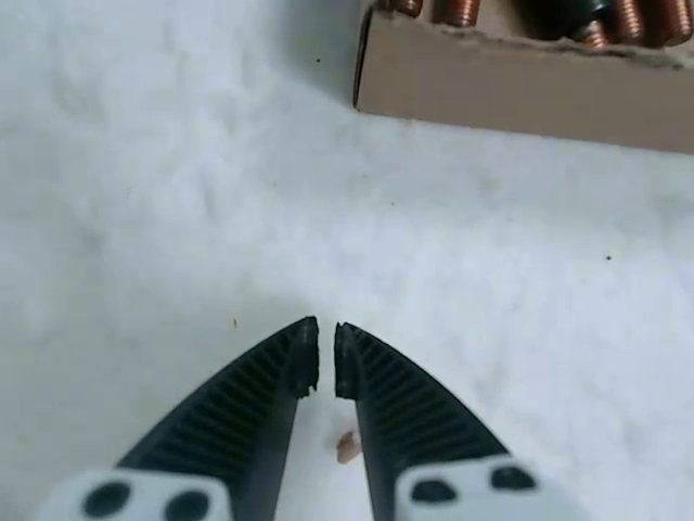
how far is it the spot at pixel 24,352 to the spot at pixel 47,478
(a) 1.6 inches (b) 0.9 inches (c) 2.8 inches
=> (a)
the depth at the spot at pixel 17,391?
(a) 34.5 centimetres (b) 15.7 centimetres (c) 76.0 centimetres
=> (b)
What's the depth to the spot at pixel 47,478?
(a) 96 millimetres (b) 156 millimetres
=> (b)
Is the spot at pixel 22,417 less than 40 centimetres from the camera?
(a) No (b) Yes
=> (b)
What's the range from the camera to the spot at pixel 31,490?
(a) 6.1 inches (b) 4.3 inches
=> (a)
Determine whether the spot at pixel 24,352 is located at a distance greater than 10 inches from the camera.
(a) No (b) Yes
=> (a)
